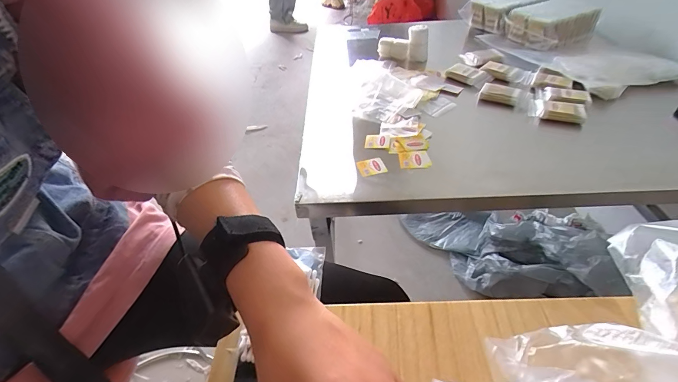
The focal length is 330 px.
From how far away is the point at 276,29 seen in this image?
2.296 m

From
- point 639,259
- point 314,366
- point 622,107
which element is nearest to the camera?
point 314,366

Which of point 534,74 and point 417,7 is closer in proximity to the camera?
point 534,74

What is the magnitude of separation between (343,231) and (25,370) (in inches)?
31.09

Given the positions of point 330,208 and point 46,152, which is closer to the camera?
point 46,152

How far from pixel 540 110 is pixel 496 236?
0.401m

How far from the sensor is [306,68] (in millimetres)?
1823

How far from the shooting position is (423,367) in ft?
0.885

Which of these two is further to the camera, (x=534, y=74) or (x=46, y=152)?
(x=534, y=74)

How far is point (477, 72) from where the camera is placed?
2.381 ft

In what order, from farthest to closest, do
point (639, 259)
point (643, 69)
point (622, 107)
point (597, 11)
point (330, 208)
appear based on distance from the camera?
1. point (597, 11)
2. point (643, 69)
3. point (622, 107)
4. point (330, 208)
5. point (639, 259)

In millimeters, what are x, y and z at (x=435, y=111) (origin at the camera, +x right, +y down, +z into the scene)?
(190, -156, 657)

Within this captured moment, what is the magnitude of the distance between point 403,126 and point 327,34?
0.602 meters

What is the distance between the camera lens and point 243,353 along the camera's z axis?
0.280m

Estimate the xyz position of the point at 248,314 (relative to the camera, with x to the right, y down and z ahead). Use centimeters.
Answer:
(-6.0, 8.1, 22.1)

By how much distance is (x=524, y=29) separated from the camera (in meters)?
0.829

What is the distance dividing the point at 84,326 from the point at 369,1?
2.757 m

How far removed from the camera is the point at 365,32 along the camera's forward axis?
994mm

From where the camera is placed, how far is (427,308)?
1.000 feet

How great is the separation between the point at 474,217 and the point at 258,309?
907 millimetres

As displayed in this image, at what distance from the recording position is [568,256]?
0.776m

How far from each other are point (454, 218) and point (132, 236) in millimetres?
883

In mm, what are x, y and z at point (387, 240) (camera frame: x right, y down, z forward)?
(147, 149, 1002)
